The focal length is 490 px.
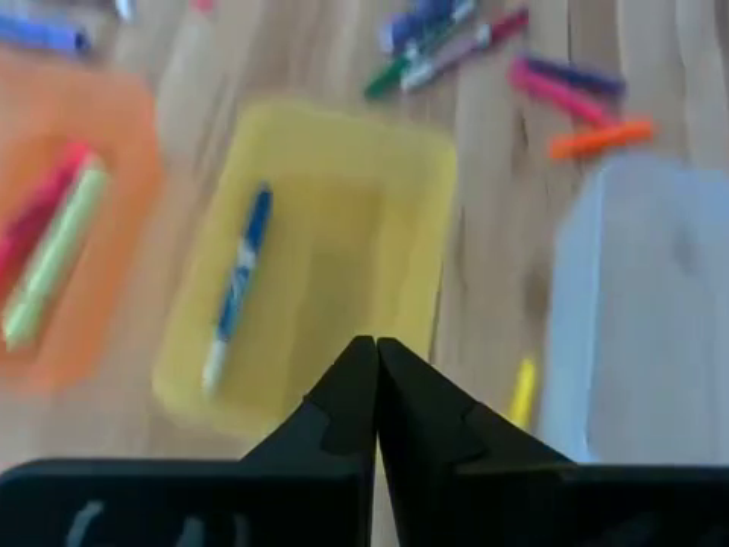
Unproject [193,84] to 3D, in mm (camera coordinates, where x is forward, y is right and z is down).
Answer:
(358, -127, -140)

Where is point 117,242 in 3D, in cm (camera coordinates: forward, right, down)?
(30.6, -15.8, -2.0)

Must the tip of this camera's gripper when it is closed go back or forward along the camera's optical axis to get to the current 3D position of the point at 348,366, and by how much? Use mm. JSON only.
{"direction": "back", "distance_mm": 22}

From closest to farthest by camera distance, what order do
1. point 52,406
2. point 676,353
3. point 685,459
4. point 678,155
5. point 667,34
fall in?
point 52,406
point 685,459
point 676,353
point 678,155
point 667,34

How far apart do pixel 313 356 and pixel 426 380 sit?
22.1 centimetres

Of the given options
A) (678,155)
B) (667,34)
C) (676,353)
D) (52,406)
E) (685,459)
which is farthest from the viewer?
(667,34)

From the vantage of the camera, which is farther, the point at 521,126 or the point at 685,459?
the point at 521,126

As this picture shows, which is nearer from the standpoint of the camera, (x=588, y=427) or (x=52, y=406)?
(x=52, y=406)

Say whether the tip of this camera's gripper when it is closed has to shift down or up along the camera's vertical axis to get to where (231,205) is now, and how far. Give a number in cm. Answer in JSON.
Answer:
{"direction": "up", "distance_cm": 6.4}

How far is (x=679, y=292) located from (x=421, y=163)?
7.77 inches

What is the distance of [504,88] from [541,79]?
28 millimetres

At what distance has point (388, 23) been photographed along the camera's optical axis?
0.396 meters

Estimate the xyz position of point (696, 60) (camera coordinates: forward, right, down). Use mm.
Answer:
(422, 275, -177)

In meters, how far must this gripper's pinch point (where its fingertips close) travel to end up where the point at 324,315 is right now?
0.200

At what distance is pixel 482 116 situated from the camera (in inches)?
14.84

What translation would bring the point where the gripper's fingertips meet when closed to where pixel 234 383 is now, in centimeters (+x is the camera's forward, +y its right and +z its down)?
(17.6, -8.1, 4.5)

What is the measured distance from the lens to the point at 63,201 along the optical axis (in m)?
0.298

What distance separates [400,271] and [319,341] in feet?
0.230

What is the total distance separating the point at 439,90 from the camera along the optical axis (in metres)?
0.381

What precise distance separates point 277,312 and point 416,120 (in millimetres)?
178

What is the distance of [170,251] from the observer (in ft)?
1.019

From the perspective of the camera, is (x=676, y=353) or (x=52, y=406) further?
(x=676, y=353)

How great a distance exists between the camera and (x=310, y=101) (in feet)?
1.194

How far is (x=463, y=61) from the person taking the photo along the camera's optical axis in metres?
0.394

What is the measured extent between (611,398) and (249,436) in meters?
0.221

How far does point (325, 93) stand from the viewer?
0.368 meters

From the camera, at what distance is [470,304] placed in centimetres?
32.2
